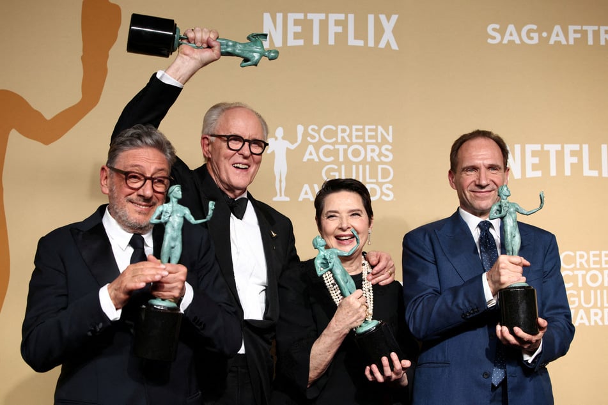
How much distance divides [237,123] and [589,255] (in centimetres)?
218

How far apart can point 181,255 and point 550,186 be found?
237 centimetres

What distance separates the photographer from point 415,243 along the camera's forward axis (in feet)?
8.50

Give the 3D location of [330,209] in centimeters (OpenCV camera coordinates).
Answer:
(10, 3, 261)

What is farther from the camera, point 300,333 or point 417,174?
point 417,174

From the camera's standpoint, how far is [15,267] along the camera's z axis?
3.59 meters

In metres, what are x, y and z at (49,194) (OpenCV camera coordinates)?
(-1.40, -0.04, 3.67)

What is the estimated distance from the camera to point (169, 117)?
12.2ft

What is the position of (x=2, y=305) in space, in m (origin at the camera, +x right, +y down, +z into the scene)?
(-1.62, 0.55, 3.58)

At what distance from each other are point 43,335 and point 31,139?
79.7 inches

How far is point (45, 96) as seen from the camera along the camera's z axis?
3.70 metres

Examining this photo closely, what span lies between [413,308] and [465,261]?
255 mm

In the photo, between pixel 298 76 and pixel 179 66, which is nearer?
pixel 179 66

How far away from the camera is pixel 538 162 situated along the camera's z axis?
3.79 m

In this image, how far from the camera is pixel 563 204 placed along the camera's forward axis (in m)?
3.77

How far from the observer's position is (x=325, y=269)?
2262mm

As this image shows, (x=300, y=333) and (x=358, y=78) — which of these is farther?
(x=358, y=78)

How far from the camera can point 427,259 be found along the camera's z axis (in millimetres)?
2533

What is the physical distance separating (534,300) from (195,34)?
152cm

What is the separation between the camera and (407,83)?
3801 millimetres

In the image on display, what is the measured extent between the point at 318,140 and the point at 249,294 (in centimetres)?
134
